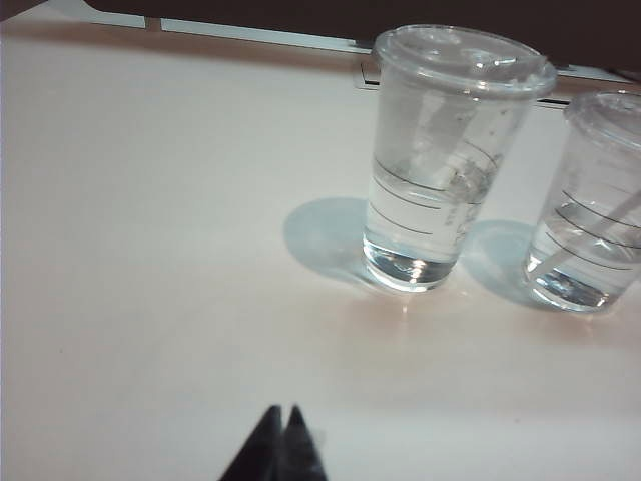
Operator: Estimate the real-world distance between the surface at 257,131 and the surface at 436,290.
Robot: 26.1 cm
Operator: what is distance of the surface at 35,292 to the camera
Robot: 27.0 cm
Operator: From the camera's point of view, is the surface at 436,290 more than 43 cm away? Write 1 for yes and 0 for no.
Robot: 0
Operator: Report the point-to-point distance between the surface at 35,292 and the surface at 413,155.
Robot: 23.3 cm
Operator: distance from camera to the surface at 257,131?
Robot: 47.0 cm
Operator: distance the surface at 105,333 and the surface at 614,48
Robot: 81.4 cm
